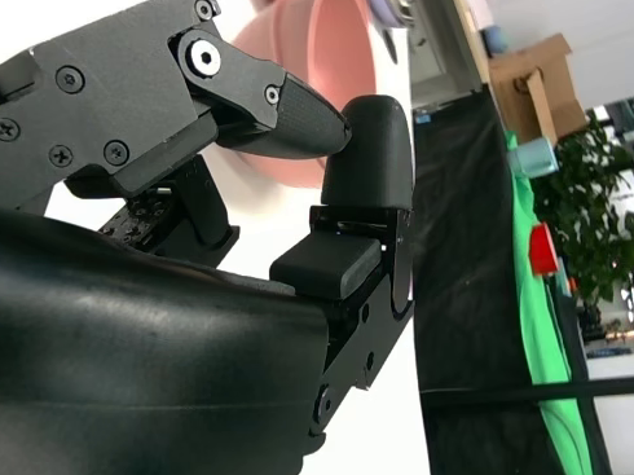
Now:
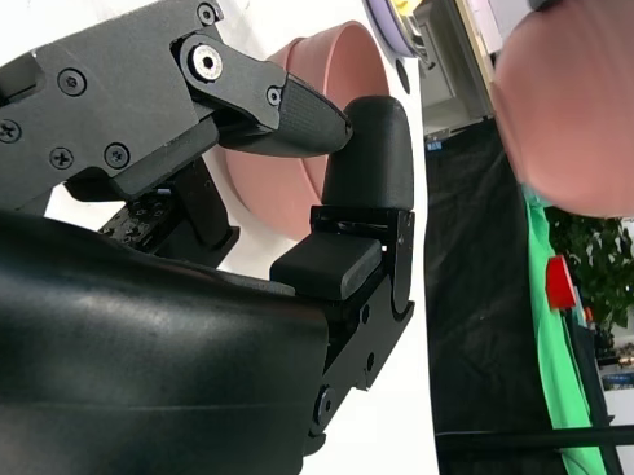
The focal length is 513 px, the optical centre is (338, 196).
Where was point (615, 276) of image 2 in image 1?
[602, 252]
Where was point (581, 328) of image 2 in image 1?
[565, 297]
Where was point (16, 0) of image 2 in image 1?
out of view
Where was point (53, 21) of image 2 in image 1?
out of view
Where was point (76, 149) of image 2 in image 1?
on the gripper
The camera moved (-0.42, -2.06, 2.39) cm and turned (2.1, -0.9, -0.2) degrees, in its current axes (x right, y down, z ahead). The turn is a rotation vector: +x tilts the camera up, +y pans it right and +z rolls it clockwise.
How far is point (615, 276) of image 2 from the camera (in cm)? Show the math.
Match in image 1: (602, 252)
Lens distortion: small
With the camera's turn undone = (602, 252) rotated by (-2.1, 0.9, 0.2) degrees = (613, 273)
Disparity in y = 273 - 276 = -3 px, too small to triangulate
Depth: about 315.3 cm
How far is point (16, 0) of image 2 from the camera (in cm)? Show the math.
Match in image 1: out of view, so can't triangulate
Depth: about 17.3 cm
